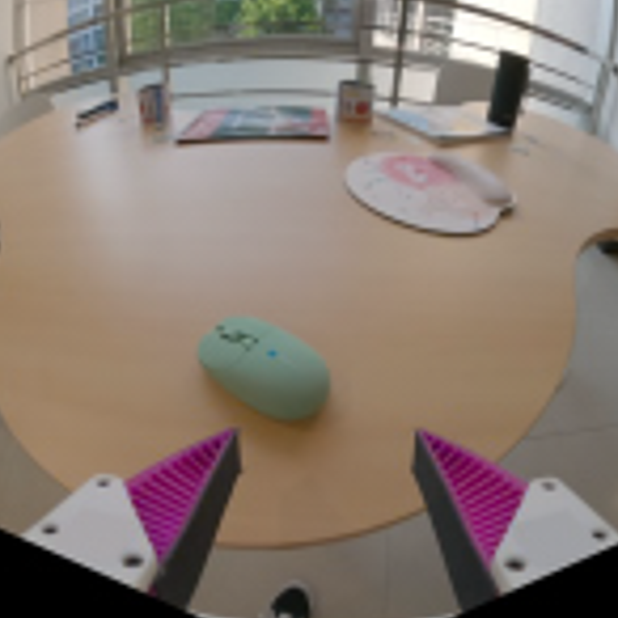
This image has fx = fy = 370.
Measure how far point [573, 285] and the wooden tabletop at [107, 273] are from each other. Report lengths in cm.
Approximately 51.2 cm
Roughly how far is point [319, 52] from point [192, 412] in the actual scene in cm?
Approximately 203.2 cm
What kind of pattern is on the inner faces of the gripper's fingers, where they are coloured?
Magenta ridges or stripes
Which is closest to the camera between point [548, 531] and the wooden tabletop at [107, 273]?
Point [548, 531]
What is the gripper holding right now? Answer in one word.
Nothing
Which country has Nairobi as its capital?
Nairobi is the capital of Kenya.
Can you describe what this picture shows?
A two-fingered gripper is open in front of a light wooden table with a green computer mouse on it, and a mouse pad and other items sit farther back near a railing.
